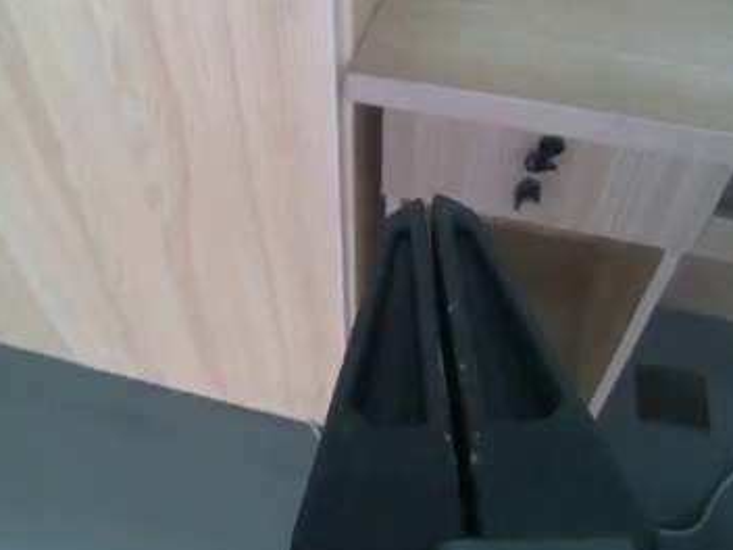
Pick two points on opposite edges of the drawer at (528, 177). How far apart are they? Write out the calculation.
True size ≈ 26.6 cm
Opposite edges: (385, 153), (713, 210)
Apparent size = √((713 − 385)² + (210 − 153)²) = 333 px
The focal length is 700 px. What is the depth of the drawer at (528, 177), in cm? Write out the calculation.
Distance = focal length × true size ÷ apparent size = 700 × 26.6 ÷ 333 = 55.9 cm
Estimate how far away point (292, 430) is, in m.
1.016
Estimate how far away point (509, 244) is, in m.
1.073
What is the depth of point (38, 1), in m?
0.549
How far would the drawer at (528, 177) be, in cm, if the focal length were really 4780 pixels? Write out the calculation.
Distance = focal length × true size ÷ apparent size = 4780 × 26.6 ÷ 333 = 381.8 cm
